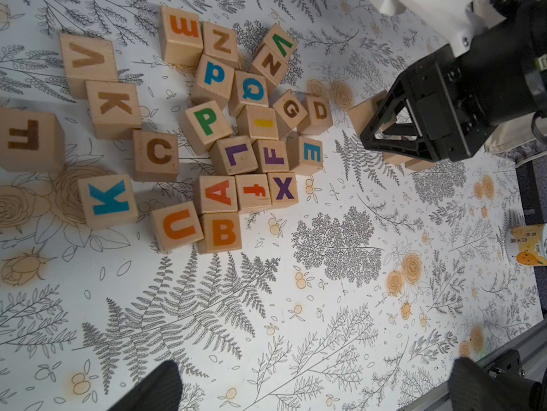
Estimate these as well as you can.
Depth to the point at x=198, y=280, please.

9.9 inches.

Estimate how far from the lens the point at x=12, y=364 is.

7.8 inches.

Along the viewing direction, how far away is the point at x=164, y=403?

3.8 inches.

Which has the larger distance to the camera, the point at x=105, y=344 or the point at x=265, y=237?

The point at x=265, y=237.

